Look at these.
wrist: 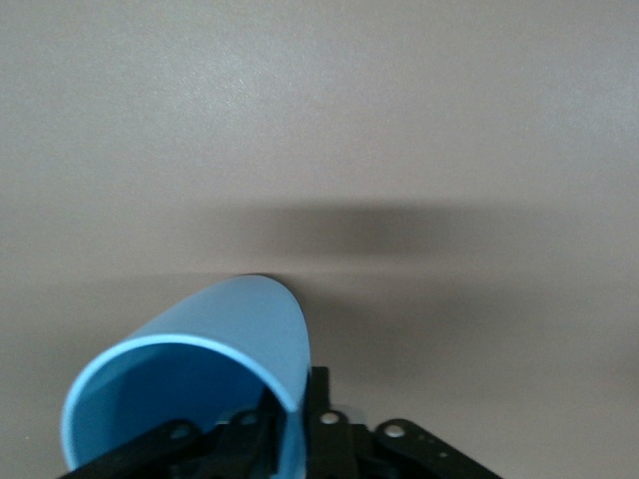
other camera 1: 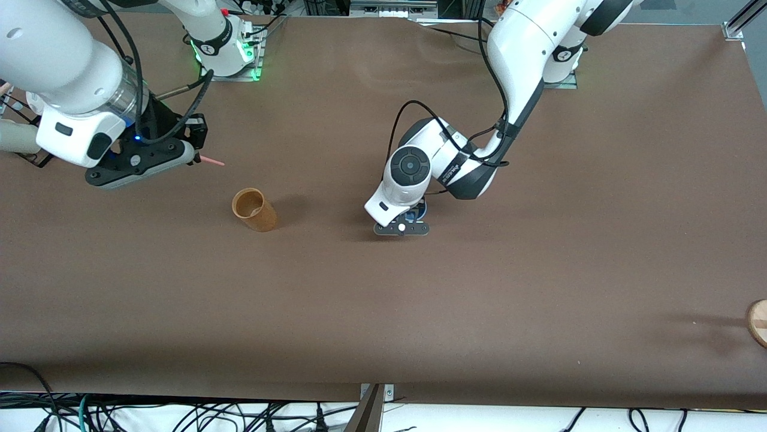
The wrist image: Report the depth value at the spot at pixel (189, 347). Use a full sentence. The spot at pixel (189, 347) has a depth from the camera of 7.5 in.
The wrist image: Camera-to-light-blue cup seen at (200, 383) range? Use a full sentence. The scene depth at the light-blue cup seen at (200, 383) is 7.5 in.
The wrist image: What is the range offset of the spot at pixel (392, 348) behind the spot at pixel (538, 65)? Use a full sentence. With the spot at pixel (538, 65) set to zero depth, the spot at pixel (392, 348) sits at 1.6 in.
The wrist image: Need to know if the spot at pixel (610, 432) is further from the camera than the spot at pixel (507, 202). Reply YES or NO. YES.
